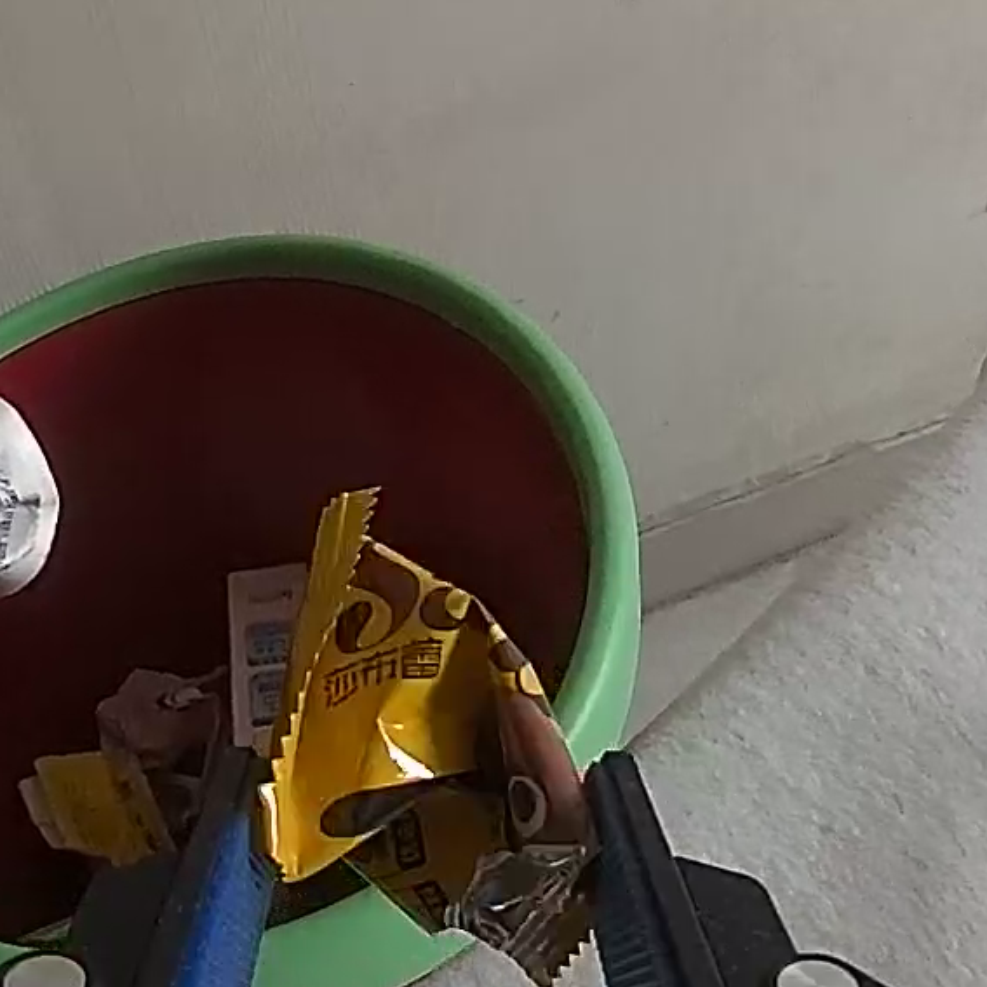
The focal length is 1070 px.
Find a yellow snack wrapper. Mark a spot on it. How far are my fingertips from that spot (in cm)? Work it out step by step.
Where the fingertips would meet: at (431, 815), depth ≈ 12.9 cm
Yellow snack wrapper: at (422, 759), depth ≈ 11.6 cm
Forward = object depth − fingertip depth = 11.6 − 12.9 = -1.3 cm
Right of the fingertips ≈ -0.1 cm
Down from the fingertips ≈ -1.0 cm
Total distance = √(forward² + right² + down²) = √((-1.3)² + (-0.1)² + (-1.0)²) = 1.6 cm
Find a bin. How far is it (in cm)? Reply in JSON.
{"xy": [201, 397], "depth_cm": 36.5}
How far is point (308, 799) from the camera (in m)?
0.116
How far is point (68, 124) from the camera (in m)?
0.379
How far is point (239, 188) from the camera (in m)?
0.430
